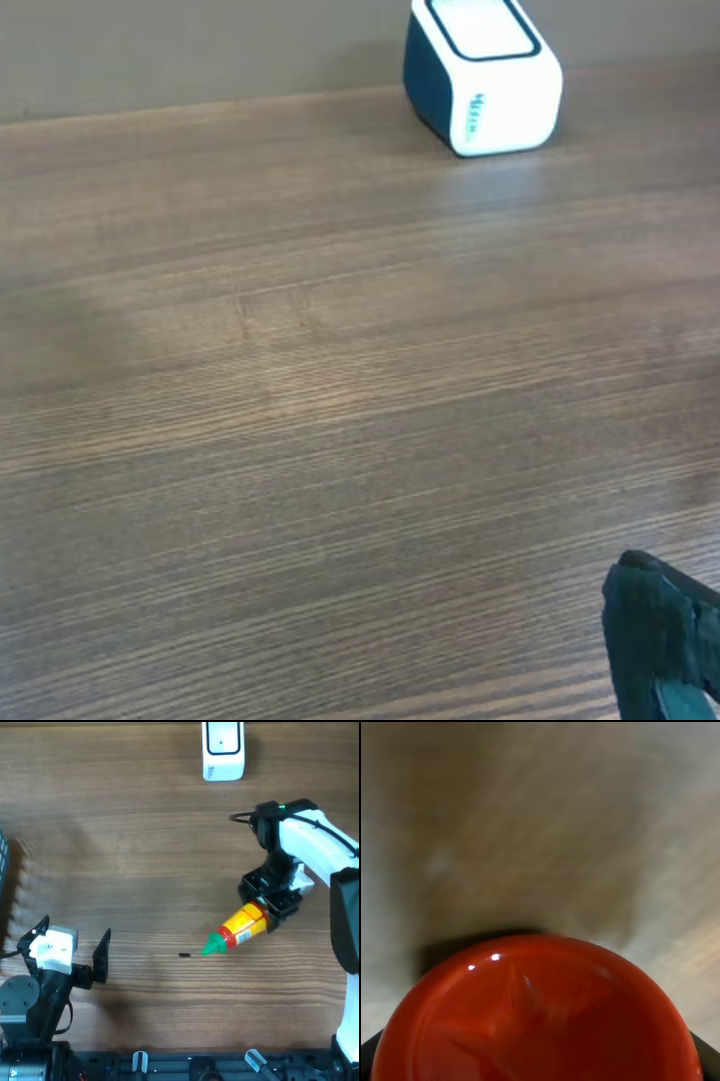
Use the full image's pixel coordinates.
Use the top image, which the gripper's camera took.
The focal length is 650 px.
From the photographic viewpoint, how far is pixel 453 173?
1.592 feet

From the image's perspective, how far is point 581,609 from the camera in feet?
0.811

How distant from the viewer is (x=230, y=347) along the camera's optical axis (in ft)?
1.090

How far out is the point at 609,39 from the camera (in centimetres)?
65.5

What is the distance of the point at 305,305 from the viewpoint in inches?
14.26

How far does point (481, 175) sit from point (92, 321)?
0.978 feet

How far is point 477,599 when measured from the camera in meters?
0.246

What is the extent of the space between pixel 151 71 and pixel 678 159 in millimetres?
424

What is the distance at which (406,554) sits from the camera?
0.255 m

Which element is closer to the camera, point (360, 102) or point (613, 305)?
point (613, 305)

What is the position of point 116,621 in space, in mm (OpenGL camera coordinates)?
(-87, -94, -222)

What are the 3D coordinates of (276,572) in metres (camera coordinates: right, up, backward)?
(-0.032, -0.081, -0.243)

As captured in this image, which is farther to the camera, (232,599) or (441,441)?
(441,441)

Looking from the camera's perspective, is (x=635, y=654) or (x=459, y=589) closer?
(x=635, y=654)

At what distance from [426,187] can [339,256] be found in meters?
0.109

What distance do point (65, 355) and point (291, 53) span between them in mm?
369

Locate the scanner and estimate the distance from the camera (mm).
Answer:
(483, 74), 474 mm

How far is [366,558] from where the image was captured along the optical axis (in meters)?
0.252
